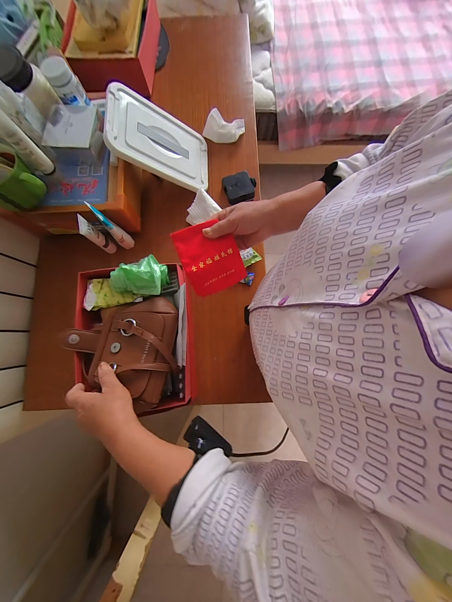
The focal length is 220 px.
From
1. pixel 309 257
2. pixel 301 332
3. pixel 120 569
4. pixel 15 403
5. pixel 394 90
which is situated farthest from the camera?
pixel 394 90

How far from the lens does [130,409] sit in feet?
0.981

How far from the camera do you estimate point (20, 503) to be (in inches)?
28.55

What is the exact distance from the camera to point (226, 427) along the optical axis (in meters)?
1.121

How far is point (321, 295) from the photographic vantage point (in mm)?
213

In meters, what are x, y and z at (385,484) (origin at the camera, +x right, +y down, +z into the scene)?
(0.105, 0.121, 0.142)

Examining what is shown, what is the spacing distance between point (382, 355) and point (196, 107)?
837mm

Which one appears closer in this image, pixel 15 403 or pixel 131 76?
pixel 15 403

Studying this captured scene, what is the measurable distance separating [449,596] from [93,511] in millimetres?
1470

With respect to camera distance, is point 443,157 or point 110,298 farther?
point 110,298

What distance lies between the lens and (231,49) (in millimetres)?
684

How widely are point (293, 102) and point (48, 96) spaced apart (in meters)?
0.986

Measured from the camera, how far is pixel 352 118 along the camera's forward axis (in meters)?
1.022

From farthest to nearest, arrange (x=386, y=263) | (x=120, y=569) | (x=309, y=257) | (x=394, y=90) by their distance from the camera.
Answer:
(x=394, y=90)
(x=120, y=569)
(x=309, y=257)
(x=386, y=263)

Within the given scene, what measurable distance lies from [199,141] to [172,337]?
0.544m

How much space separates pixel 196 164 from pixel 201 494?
2.198ft

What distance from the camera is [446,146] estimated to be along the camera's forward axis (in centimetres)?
16.7

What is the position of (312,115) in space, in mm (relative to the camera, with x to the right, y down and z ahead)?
(399, -863, 1009)

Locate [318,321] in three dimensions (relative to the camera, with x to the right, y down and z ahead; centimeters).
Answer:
(8.6, 1.9, 20.2)

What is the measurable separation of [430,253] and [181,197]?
551 mm

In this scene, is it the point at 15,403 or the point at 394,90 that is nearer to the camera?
the point at 15,403

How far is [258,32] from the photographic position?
105.8 centimetres

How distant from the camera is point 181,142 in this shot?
0.559 meters
